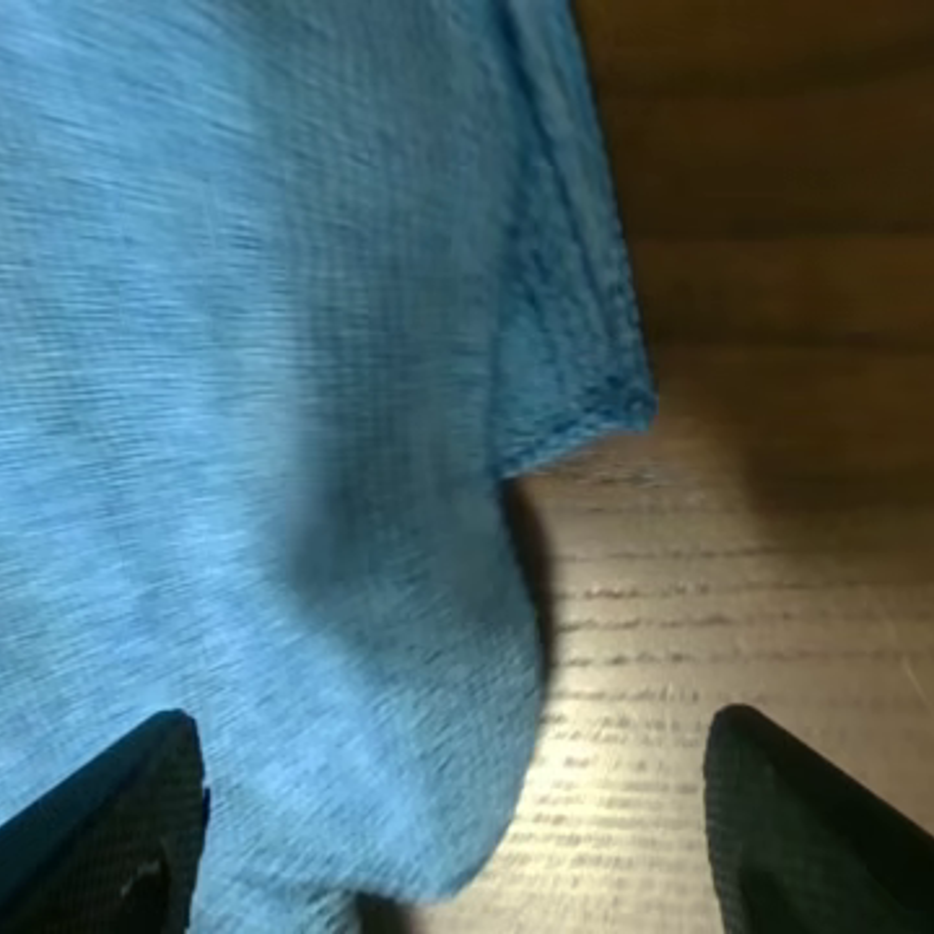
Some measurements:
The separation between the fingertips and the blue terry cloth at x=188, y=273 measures 6.9 centimeters.
